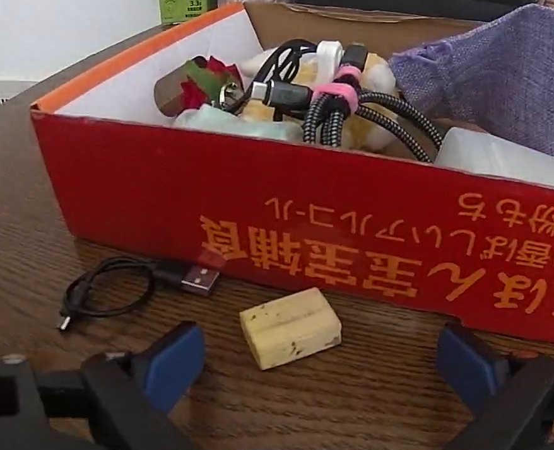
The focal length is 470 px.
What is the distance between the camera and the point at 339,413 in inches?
5.78

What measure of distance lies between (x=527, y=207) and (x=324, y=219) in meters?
0.07

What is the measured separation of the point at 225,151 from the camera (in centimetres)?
15.5

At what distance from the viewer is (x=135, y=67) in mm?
247

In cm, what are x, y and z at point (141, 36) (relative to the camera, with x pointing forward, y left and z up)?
(57.8, 18.7, 25.0)

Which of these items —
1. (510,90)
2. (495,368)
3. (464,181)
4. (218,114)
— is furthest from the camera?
(510,90)

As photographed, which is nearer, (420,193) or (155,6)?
(420,193)

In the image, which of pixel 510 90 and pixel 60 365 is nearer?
pixel 60 365

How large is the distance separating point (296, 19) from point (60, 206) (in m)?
0.23

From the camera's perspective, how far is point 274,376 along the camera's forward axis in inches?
6.34

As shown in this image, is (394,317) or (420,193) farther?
(394,317)

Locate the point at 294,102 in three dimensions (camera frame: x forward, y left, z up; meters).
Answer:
(0.213, -0.008, 0.057)

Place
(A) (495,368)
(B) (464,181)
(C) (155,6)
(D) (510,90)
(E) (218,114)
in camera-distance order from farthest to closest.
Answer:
(C) (155,6) > (D) (510,90) > (E) (218,114) > (B) (464,181) > (A) (495,368)

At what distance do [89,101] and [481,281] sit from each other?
194 mm

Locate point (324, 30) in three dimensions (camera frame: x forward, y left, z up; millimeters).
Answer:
(343, -35, 152)

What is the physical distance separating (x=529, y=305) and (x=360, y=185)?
7.6cm

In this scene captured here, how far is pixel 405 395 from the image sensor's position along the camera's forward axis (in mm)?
150

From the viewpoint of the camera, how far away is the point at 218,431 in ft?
0.47

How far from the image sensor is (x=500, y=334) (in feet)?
0.54

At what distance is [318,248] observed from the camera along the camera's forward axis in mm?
168

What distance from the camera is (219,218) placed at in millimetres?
177

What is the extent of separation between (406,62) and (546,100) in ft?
0.27
